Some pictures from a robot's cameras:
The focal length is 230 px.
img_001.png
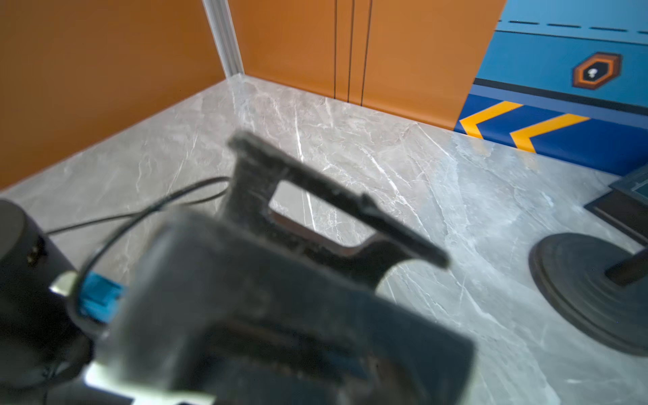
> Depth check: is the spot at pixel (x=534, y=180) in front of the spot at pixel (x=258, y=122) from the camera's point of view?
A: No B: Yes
B
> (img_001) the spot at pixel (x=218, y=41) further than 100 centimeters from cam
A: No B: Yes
A
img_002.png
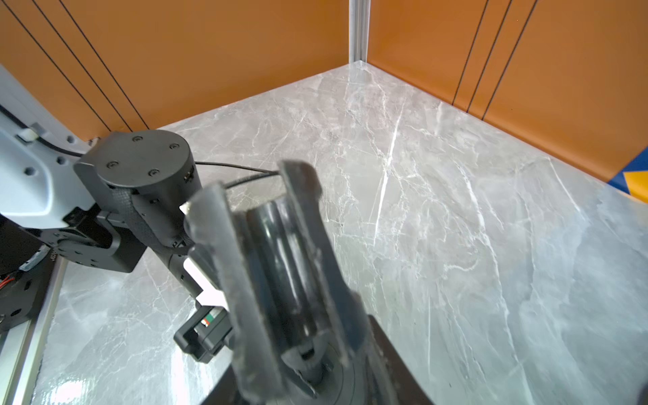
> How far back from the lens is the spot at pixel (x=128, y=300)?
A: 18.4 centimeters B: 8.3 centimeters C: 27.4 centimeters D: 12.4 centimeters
C
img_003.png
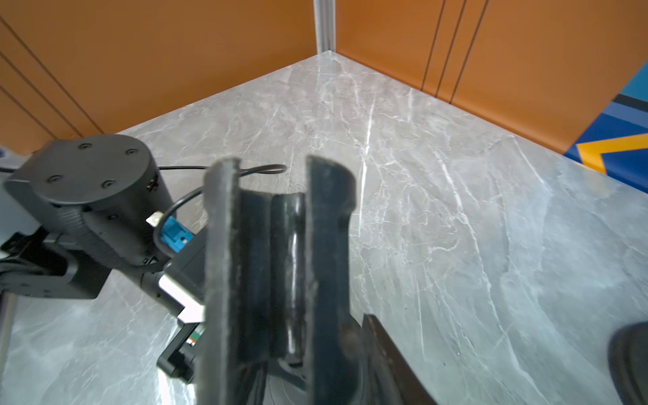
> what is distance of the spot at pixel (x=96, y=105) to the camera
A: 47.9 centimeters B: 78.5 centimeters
A
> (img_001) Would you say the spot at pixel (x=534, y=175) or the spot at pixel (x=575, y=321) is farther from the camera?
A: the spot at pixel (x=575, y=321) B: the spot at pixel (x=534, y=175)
B
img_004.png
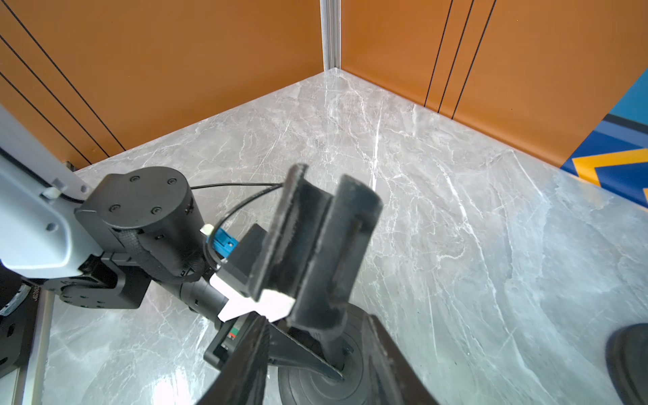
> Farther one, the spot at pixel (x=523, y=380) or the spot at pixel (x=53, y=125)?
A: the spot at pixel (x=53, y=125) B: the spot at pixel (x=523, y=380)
A
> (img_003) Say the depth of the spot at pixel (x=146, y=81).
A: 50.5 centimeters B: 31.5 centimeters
A
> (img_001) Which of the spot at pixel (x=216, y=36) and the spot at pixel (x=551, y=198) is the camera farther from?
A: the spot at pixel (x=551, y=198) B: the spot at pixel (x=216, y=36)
B
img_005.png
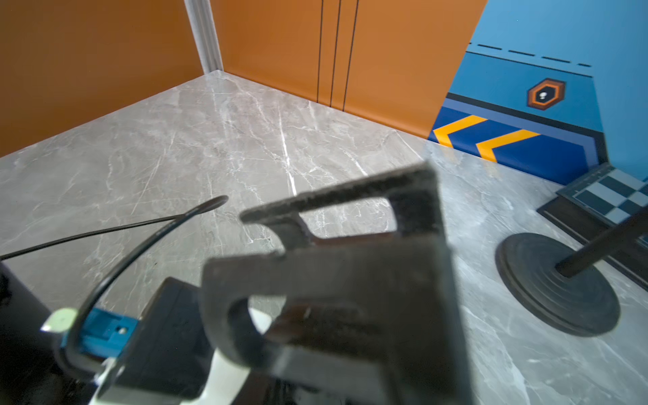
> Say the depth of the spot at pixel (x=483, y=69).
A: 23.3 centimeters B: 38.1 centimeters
B
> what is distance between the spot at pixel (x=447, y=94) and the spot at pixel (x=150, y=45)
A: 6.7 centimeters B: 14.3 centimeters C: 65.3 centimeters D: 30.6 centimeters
C
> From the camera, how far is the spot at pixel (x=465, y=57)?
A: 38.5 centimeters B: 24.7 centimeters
A
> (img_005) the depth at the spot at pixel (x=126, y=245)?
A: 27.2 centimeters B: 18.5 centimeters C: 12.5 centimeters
A
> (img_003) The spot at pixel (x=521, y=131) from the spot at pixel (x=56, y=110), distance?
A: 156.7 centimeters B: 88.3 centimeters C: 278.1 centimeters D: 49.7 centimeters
B
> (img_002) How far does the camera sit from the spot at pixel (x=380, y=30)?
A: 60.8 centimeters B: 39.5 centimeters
A
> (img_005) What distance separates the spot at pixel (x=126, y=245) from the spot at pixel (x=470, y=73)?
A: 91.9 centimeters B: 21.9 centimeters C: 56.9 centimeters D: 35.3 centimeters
C
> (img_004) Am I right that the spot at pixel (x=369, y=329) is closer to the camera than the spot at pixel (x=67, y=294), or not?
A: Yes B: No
A
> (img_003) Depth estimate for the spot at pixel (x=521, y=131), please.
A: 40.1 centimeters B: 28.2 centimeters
A
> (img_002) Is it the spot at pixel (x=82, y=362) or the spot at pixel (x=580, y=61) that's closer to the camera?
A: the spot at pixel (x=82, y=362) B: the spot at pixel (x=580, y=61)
A
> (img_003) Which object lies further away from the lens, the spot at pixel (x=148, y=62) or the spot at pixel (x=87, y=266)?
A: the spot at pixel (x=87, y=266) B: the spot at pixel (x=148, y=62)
B
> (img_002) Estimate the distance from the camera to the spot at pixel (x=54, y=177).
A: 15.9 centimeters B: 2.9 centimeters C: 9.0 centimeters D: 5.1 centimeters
A
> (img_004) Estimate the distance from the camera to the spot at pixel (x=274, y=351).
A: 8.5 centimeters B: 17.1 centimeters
B
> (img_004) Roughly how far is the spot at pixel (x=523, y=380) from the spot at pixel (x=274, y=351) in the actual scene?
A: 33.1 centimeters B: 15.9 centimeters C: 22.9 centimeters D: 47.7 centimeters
C
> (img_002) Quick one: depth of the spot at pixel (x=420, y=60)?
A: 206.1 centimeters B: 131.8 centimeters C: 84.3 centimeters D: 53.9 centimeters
D
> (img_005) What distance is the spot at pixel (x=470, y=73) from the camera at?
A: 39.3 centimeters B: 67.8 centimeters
A
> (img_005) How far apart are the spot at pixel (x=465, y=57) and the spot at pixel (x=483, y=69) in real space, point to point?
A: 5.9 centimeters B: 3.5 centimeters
B
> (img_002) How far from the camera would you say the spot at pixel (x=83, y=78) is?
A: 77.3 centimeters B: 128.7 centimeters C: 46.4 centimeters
C
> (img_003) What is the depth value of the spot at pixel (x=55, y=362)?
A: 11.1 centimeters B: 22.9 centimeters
B
